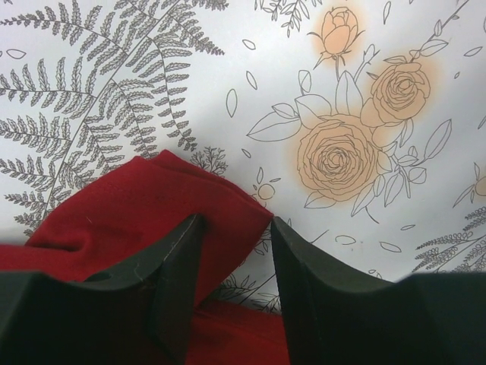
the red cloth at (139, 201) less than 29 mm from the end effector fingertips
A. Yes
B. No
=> B.
